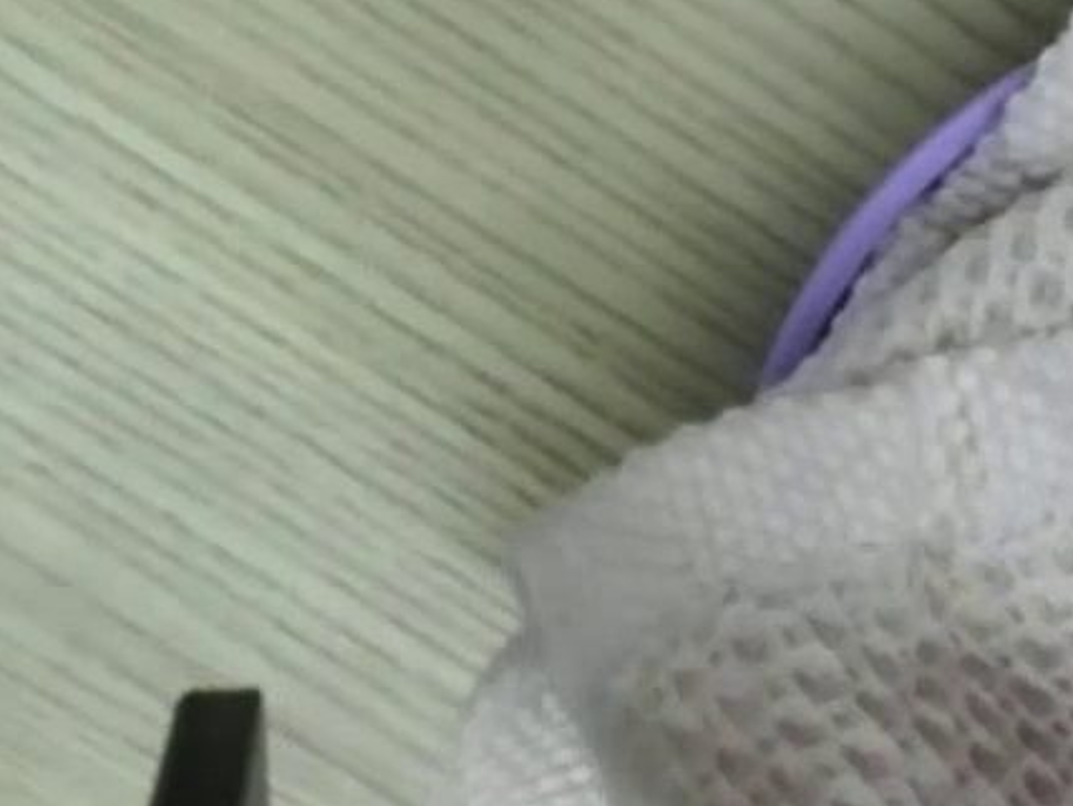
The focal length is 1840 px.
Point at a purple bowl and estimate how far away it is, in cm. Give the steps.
Position in the image: (943, 147)
Opposite edges: (763, 366), (990, 85)
Apparent size = √((990 - 763)² + (366 - 85)²) = 361 px
Real size ≈ 3.8 cm
Depth = focal length · real size / apparent size = 1840 · 3.8 / 361 = 19.4 cm
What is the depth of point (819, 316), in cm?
20.4
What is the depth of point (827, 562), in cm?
18.0
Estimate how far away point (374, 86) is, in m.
0.224
